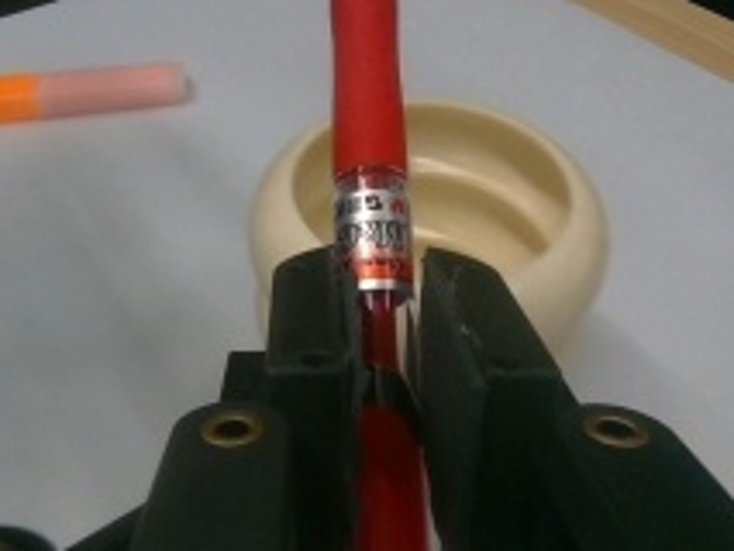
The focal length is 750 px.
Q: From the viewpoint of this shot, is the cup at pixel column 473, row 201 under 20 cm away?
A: no
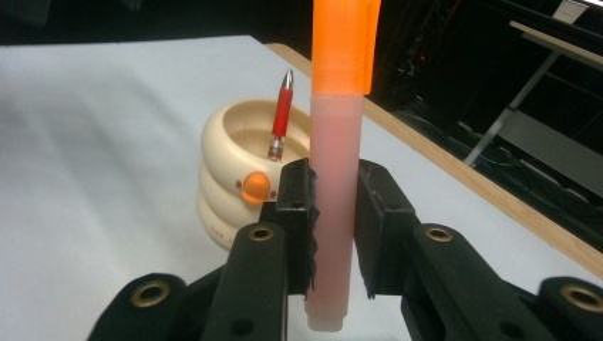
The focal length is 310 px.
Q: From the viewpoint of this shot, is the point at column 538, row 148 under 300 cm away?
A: yes
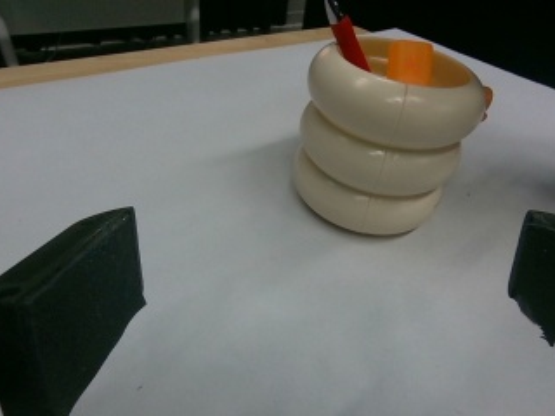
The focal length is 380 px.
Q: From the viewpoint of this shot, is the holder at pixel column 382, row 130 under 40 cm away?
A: yes
